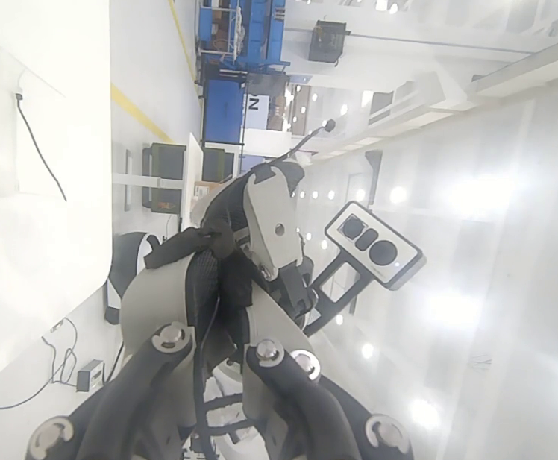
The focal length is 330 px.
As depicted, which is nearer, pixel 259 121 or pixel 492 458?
pixel 492 458

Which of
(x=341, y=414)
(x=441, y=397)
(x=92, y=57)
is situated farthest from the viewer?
(x=441, y=397)

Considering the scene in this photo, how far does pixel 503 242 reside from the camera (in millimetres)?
4252

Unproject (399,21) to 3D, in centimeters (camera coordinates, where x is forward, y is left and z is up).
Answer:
(503.8, -149.4, 268.4)

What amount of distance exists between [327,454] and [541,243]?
468.8cm

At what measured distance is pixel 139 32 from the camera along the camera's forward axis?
275.2 cm

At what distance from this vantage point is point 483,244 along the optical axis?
442.8 centimetres

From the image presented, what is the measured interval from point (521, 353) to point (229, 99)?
543.1cm

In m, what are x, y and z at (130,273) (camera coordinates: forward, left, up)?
(2.199, 1.065, -0.314)

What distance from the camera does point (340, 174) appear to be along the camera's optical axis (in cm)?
664.2

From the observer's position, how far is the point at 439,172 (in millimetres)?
5087

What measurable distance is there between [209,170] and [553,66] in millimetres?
3813

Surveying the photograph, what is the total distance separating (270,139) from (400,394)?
464.7cm

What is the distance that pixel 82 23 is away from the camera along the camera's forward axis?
0.399 meters

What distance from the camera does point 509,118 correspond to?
4.502 metres

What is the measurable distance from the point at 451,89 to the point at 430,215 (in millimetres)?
1603

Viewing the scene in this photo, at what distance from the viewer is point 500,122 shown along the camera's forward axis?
4571 millimetres

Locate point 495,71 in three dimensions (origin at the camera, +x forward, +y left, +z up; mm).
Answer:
(4871, -2595, 1909)

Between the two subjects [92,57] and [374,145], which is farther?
[374,145]

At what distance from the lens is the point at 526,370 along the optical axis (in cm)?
382.7

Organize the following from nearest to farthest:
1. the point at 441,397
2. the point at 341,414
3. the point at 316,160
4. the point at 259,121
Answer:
the point at 341,414 → the point at 441,397 → the point at 259,121 → the point at 316,160

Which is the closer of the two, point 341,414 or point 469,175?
point 341,414

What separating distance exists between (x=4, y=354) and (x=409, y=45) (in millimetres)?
5789
